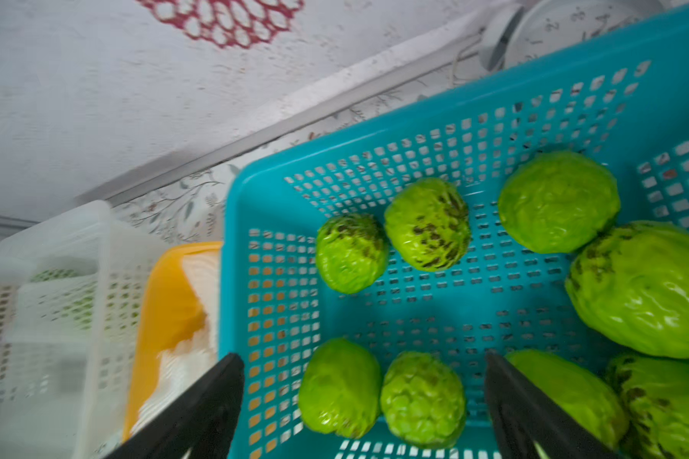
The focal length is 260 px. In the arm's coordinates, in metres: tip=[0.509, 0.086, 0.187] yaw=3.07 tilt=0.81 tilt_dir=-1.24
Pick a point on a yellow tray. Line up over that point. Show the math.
Yellow tray: pixel (172, 311)
Going straight down, the gripper lands at: (430, 329)
Gap right in the image ≈ -0.308 m
Gap up in the image ≈ 0.008 m
Image right, in the arm's axes = (cos(yaw), sin(yaw)) = (cos(3.07), sin(3.07)) = (-0.997, 0.072)
Image up, in the arm's axes = (-sin(yaw), cos(yaw)) = (-0.072, -0.997)
Move = gap right * image right + gap up * image up = -0.308 * (-0.997, 0.072) + 0.008 * (-0.072, -0.997) = (0.306, -0.030) m
New position = tip + move = (0.509, 0.086) + (0.306, -0.030) = (0.815, 0.056) m
Length of the move = sqrt(0.306^2 + (-0.030)^2) = 0.307 m
Lined up before moving (within 0.02 m)? 0.307 >= 0.02, so no
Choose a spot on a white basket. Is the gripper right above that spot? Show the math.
White basket: pixel (67, 319)
Going straight down, the gripper lands at: (430, 329)
Gap right in the image ≈ -0.391 m
Gap up in the image ≈ 0.000 m
Image right, in the arm's axes = (cos(yaw), sin(yaw)) = (cos(3.07), sin(3.07)) = (-0.997, 0.072)
Image up, in the arm's axes = (-sin(yaw), cos(yaw)) = (-0.072, -0.997)
Move = gap right * image right + gap up * image up = -0.391 * (-0.997, 0.072) + 0.000 * (-0.072, -0.997) = (0.390, -0.028) m
New position = tip + move = (0.509, 0.086) + (0.390, -0.028) = (0.899, 0.058) m
Length of the move = sqrt(0.390^2 + (-0.028)^2) = 0.391 m
Lined up (within 0.02 m)? 0.391 >= 0.02, so no
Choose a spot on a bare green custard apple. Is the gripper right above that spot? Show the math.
Bare green custard apple: pixel (427, 214)
Going straight down, the gripper lands at: (430, 329)
Gap right in the image ≈ 0.013 m
Gap up in the image ≈ 0.081 m
Image right, in the arm's axes = (cos(yaw), sin(yaw)) = (cos(3.07), sin(3.07)) = (-0.997, 0.072)
Image up, in the arm's axes = (-sin(yaw), cos(yaw)) = (-0.072, -0.997)
Move = gap right * image right + gap up * image up = 0.013 * (-0.997, 0.072) + 0.081 * (-0.072, -0.997) = (-0.019, -0.080) m
New position = tip + move = (0.509, 0.086) + (-0.019, -0.080) = (0.490, 0.006) m
Length of the move = sqrt((-0.019)^2 + (-0.080)^2) = 0.082 m
Lined up (within 0.02 m)? 0.082 >= 0.02, so no
